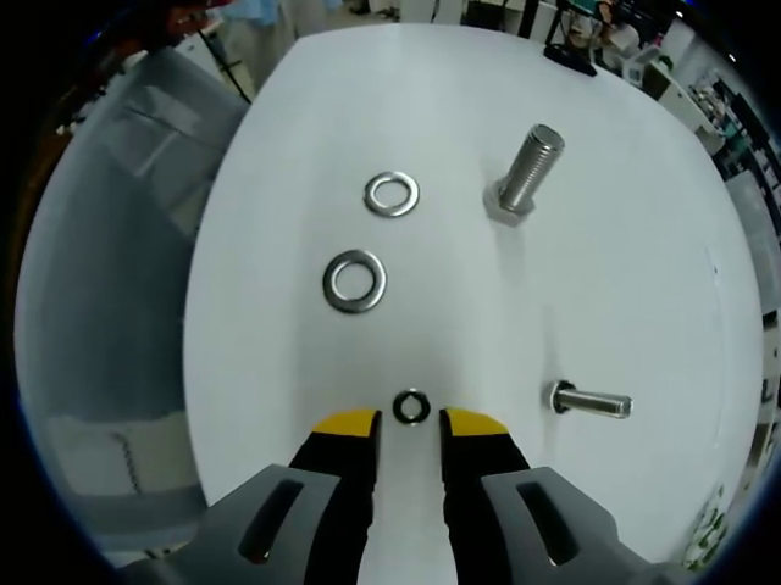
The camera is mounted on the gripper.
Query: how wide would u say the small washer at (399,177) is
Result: 33 mm
